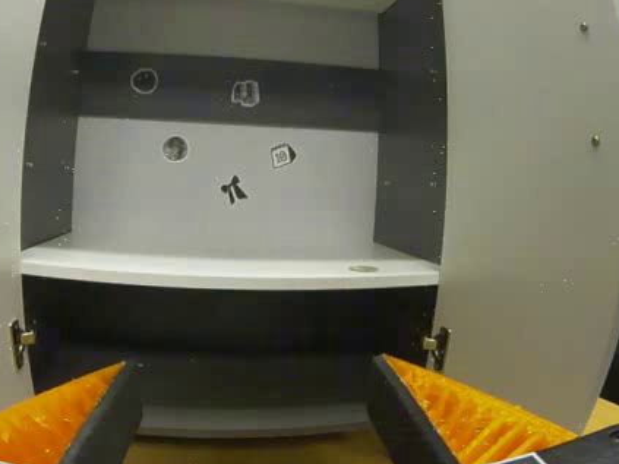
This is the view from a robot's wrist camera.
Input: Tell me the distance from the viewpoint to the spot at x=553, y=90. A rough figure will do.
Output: Approximately 33 cm.
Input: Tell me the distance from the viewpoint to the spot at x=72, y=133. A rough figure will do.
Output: Approximately 61 cm.
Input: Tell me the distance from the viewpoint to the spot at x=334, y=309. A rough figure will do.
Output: Approximately 77 cm.
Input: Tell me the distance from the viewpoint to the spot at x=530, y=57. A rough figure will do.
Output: Approximately 35 cm.
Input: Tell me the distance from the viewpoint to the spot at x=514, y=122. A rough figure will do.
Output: Approximately 38 cm.
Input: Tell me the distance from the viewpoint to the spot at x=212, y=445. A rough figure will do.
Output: Approximately 59 cm.
